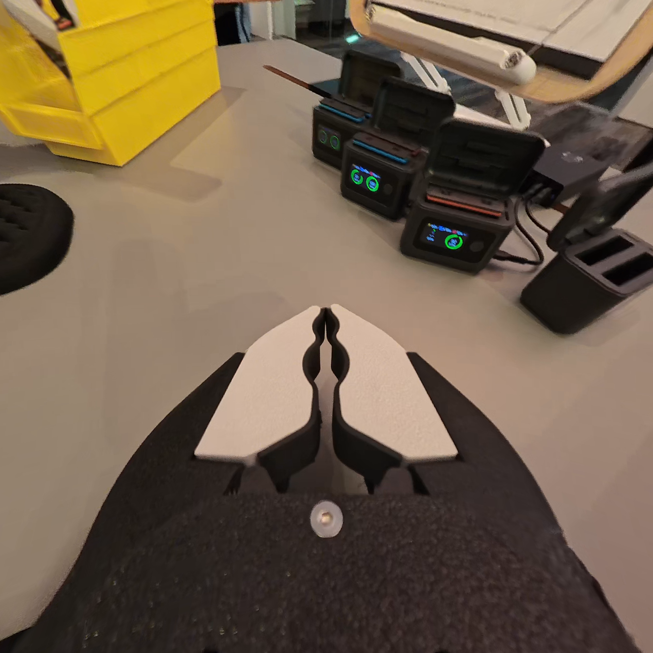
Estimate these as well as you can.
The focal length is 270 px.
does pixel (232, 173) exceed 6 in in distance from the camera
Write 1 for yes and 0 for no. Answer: 1
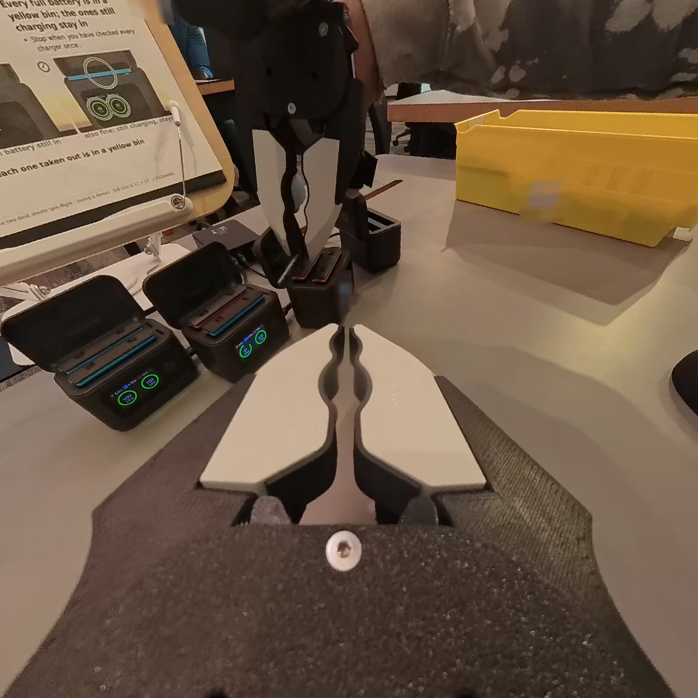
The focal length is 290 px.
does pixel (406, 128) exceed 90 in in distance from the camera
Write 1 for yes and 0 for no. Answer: 1
